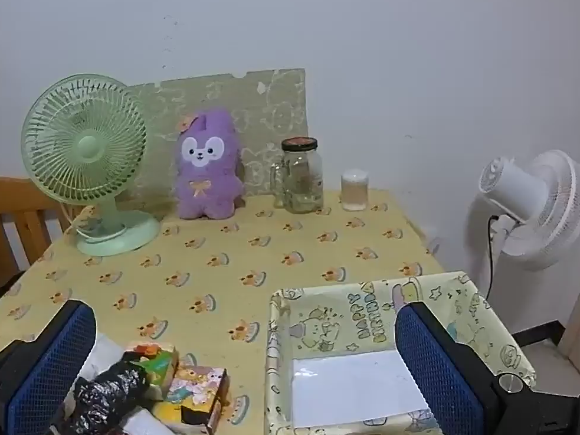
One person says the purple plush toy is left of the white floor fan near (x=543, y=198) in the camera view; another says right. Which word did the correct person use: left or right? left
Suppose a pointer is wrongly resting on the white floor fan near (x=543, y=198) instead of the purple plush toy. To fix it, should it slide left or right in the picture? left
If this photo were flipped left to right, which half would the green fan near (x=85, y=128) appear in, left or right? right
